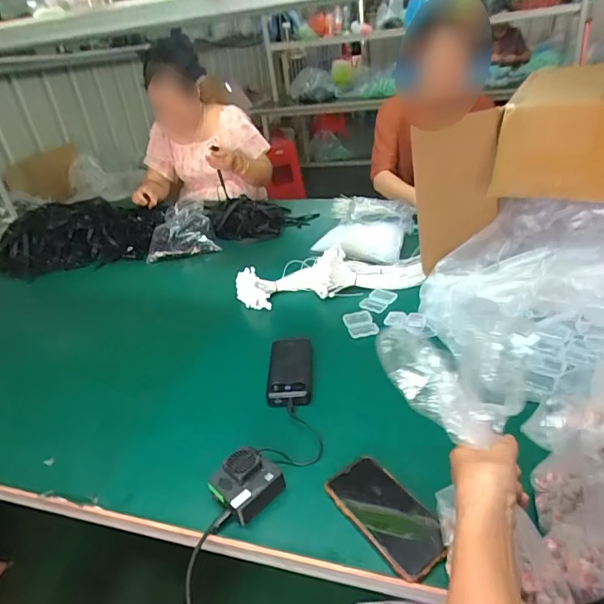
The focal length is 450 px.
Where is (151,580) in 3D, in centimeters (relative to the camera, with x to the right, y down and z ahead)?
(-40.7, 75.2, 122.3)

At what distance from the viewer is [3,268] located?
4.594ft

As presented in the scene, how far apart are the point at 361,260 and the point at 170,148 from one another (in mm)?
1094

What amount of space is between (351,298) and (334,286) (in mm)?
48

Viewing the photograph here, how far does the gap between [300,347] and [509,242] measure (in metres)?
0.483

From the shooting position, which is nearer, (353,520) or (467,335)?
(353,520)

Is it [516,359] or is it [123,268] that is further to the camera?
[123,268]

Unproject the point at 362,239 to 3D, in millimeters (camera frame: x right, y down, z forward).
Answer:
(158, -163, 1179)

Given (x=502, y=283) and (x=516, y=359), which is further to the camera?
(x=502, y=283)

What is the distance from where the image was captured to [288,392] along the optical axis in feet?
2.440

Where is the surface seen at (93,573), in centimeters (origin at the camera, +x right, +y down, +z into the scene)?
(-54.3, 70.8, 118.3)

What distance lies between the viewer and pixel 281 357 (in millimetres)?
823

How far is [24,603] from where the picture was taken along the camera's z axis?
3.576 feet

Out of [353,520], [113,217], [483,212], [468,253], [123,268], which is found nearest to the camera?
[353,520]

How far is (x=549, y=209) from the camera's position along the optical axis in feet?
3.017

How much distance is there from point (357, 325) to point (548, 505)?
0.470 metres

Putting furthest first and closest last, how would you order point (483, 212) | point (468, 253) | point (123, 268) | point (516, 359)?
point (123, 268)
point (483, 212)
point (468, 253)
point (516, 359)

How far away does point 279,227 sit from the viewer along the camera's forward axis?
147.3 cm

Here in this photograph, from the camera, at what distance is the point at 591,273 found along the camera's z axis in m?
0.792

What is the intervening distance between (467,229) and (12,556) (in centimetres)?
162.9

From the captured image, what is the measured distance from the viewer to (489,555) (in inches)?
13.19

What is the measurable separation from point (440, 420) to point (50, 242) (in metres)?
1.366

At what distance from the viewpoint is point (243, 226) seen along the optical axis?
1442mm
